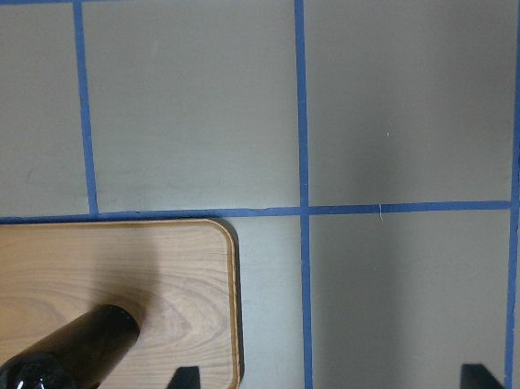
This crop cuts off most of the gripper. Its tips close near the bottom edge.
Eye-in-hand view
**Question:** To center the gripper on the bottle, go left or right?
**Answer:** left

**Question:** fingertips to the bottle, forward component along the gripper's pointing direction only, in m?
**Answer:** 0.173 meters

